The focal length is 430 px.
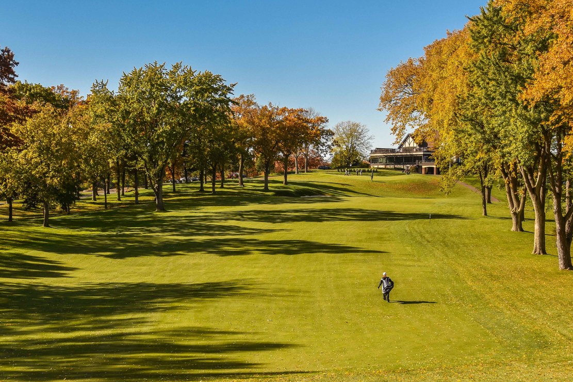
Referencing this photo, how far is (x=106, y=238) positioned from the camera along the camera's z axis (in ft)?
145

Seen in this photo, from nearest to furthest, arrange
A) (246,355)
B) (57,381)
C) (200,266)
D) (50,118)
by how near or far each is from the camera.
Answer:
(57,381), (246,355), (200,266), (50,118)

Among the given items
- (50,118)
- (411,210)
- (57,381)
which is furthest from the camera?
(411,210)

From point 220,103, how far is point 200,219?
1950 centimetres

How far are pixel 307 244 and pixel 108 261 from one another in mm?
17710

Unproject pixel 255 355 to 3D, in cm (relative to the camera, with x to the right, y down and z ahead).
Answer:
(-125, 665, 1699)

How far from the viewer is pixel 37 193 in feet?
151

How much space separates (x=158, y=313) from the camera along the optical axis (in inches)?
875

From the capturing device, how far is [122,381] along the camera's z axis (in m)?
14.2

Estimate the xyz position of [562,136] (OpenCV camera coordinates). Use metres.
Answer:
(18.79, -3.65, 29.69)

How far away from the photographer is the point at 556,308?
23.1 meters

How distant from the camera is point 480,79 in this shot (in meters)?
31.8

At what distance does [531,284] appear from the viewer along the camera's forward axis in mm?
27815

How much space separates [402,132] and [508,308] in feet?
138

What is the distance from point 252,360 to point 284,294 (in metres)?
9.47

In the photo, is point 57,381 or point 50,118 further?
point 50,118

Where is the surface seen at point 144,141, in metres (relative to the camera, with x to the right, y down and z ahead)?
(-19.82, -6.83, 59.62)

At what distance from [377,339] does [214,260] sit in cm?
1921

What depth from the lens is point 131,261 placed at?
35175mm

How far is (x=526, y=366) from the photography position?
15.1 metres

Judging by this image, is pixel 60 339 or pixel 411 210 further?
pixel 411 210

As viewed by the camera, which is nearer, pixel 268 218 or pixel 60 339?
pixel 60 339

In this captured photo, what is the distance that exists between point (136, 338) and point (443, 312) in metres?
15.7
